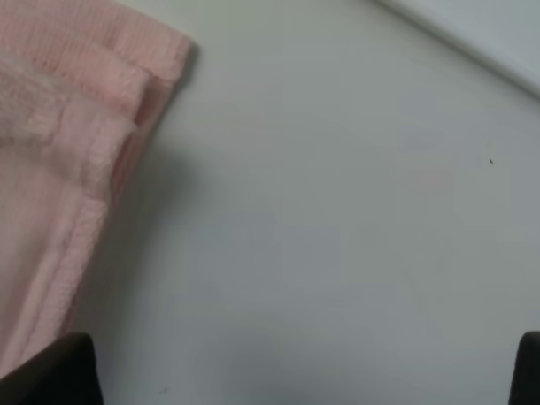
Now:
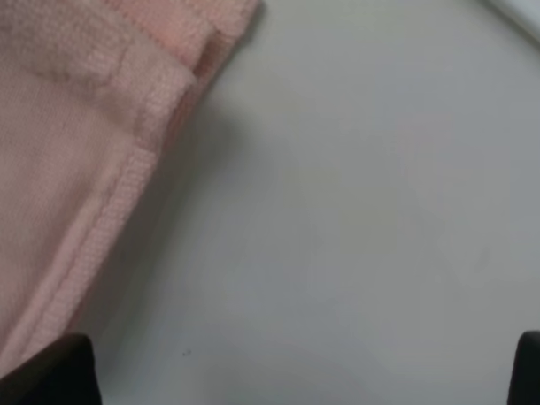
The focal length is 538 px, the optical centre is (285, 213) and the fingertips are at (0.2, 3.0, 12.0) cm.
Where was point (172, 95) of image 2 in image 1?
[112, 146]
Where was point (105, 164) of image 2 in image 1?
[58, 218]
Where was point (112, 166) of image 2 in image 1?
[65, 219]
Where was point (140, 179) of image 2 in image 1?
[93, 229]
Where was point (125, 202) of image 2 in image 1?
[81, 252]
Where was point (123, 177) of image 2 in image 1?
[77, 228]
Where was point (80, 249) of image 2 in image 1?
[43, 303]
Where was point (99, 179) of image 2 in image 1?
[54, 233]
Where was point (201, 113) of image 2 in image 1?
[149, 154]
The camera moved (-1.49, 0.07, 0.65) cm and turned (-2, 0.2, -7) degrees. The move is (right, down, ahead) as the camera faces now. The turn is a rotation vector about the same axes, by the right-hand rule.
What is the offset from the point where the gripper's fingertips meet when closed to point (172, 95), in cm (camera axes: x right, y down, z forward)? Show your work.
Same point in image 1: (112, 146)
Lens distortion: small
Corrected for the turn = (112, 146) rotated by (2, -0.2, 7) degrees = (120, 106)
Parallax in x = 120 - 172 = -52 px
Pixels from centre = 120 - 285 = -165 px
Depth = (focal length × move right - pixels from centre × move ahead) / parallax = (538 × (-1.49) - (-165) × 0.65) / (-52) = (-801.62 - (-107.25)) / (-52) = -694.37 / (-52) = 13.4 cm
Right of the camera = (x - centre x) × depth / focal length = (172 - 285) × 13.4 / 538 = -2.8 cm
Down from the camera = (y - centre y) × depth / focal length = (95 - 213) × 13.4 / 538 = -2.9 cm
Offset = (right, down, depth) - fingertips = (-2.8, -2.9, 13.4) - (0.2, 3.0, 12.0) = (-3.0, -5.9, 1.4) cm
If I closed now, would that point be between the fingertips? no
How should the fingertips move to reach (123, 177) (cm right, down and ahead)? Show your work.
Same point in image 1: (77, 228)
Lens distortion: small
Corrected for the turn = (77, 228) rotated by (2, -0.2, 7) degrees = (76, 184)
Parallax in x = 76 - 123 = -47 px
Pixels from centre = 76 - 285 = -209 px
Depth = (focal length × move right - pixels from centre × move ahead) / parallax = (538 × (-1.49) - (-209) × 0.65) / (-47) = (-801.62 - (-135.85)) / (-47) = -665.77 / (-47) = 14.2 cm
Right of the camera = (x - centre x) × depth / focal length = (123 - 285) × 14.2 / 538 = -4.3 cm
Down from the camera = (y - centre y) × depth / focal length = (177 - 213) × 14.2 / 538 = -1.0 cm
Offset = (right, down, depth) - fingertips = (-4.3, -1.0, 14.2) - (0.2, 3.0, 12.0) = (-4.5, -4.0, 2.2) cm
If I closed now, would that point be between the fingertips? no
